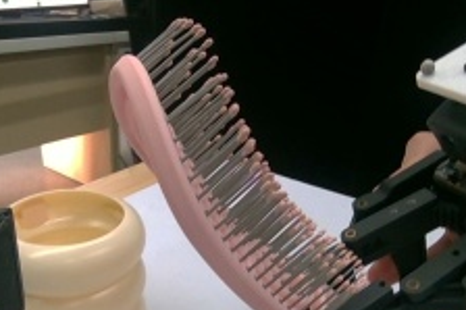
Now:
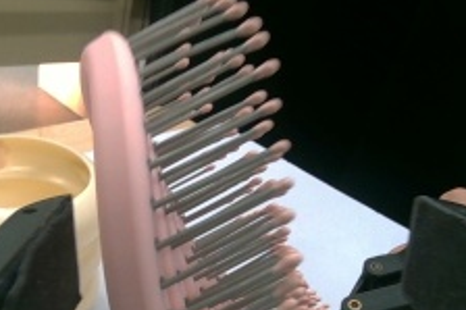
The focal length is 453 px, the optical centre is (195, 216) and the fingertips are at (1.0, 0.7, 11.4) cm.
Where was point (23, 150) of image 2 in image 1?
[62, 203]
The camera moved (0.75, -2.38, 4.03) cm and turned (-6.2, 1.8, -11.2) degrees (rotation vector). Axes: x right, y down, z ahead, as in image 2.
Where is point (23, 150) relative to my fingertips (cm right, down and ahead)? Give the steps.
Match in image 1: (62, 203)
Lens distortion: small
Without the rotation = (62, 203) rotated by (6.2, -1.8, 11.2) degrees = (55, 126)
Shift in x = 55 - 23 = 32 px
Pixels from centre = 55 - 195 = -140 px
Depth = (focal length × move right - pixels from centre × move ahead) / shift = (453 × 0.75 - (-140) × 4.03) / 32 = (339.75 - (-564.2)) / 32 = 903.95 / 32 = 28.2 cm
Right of the camera = (x - centre x) × depth / focal length = (23 - 195) × 28.2 / 453 = -10.7 cm
Down from the camera = (y - centre y) × depth / focal length = (150 - 216) × 28.2 / 453 = -4.1 cm
From the fingertips = (right, down, depth) - fingertips = (-10.7, -4.1, 28.2) - (1.0, 0.7, 11.4) = (-11.7, -4.8, 16.8) cm
Between the fingers? no
